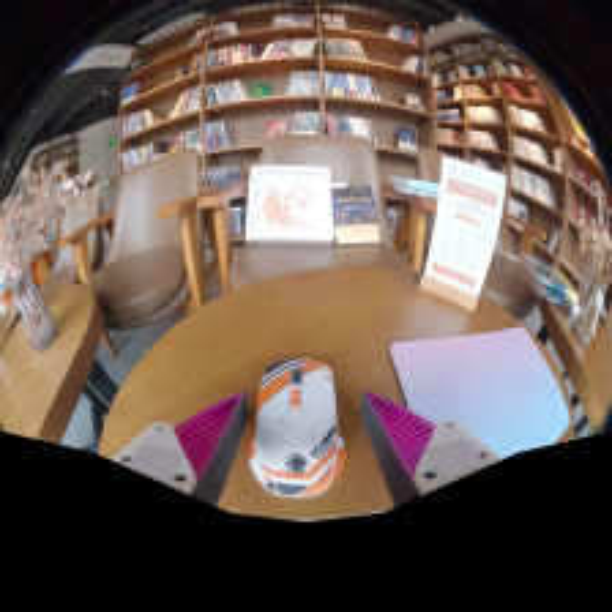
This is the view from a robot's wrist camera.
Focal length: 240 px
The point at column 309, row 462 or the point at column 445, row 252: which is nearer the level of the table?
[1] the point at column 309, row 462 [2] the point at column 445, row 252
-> [1]
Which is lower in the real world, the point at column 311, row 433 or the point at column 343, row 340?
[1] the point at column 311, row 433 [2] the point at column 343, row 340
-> [2]
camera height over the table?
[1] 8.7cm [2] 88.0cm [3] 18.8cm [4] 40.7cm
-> [3]
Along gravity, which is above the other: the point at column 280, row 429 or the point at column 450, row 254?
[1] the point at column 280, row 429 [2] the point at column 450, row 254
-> [2]
